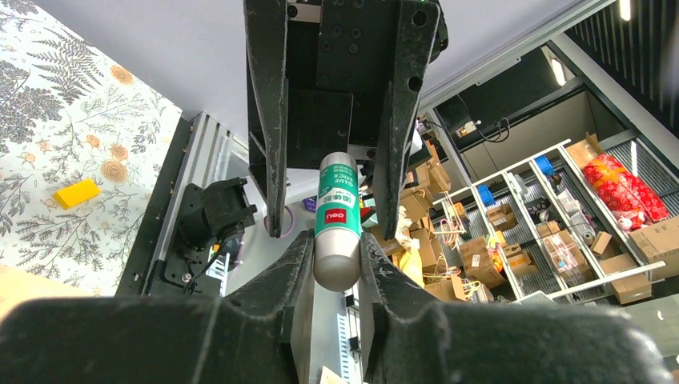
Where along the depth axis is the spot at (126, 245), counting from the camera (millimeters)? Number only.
501
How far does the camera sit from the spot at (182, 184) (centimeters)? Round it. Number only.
64
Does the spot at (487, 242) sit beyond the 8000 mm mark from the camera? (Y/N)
N
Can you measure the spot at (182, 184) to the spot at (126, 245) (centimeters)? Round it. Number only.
17
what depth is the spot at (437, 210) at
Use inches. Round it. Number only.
165
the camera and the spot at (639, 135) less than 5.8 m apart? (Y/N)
Y
